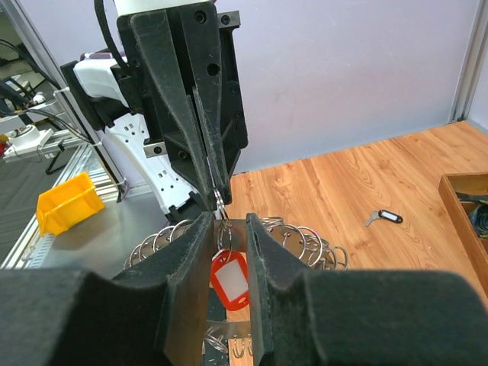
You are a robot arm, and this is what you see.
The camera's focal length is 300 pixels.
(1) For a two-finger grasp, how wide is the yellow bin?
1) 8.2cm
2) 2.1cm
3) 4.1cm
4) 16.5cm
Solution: 4) 16.5cm
